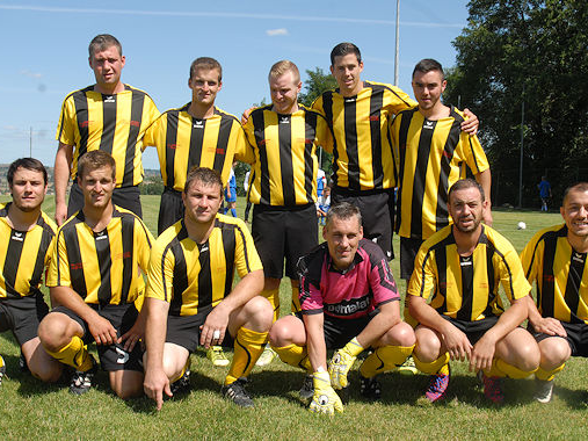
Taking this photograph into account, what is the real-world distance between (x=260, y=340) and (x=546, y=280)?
1683mm

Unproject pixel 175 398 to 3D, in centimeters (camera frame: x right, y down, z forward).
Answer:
(-65, 97, 318)

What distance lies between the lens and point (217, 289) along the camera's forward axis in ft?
11.1

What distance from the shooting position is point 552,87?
28.5 metres

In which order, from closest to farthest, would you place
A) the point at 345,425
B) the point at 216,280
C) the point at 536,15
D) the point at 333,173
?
the point at 345,425, the point at 216,280, the point at 333,173, the point at 536,15

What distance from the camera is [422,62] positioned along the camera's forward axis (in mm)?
3830

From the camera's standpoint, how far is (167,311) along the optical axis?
3.09m

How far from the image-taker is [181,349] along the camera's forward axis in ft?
10.4

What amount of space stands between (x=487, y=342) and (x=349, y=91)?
6.44ft

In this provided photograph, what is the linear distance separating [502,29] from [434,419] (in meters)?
33.3

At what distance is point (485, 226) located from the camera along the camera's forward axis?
11.0 feet

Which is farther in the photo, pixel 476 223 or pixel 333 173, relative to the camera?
pixel 333 173

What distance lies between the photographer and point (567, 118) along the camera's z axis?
29652mm

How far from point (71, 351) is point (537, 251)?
270cm

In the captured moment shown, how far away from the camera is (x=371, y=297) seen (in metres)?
3.36

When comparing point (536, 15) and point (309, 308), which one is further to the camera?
point (536, 15)

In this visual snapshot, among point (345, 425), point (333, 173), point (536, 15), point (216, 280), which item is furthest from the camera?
point (536, 15)

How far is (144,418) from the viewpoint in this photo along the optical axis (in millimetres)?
2886

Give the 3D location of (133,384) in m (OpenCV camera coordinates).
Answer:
(-0.88, 0.90, 3.21)

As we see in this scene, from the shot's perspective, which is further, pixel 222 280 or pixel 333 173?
pixel 333 173

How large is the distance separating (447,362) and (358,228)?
91 centimetres

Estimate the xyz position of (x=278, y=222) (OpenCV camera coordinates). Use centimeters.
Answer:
(-11, 1, 408)

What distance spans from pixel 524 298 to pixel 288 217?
166 centimetres
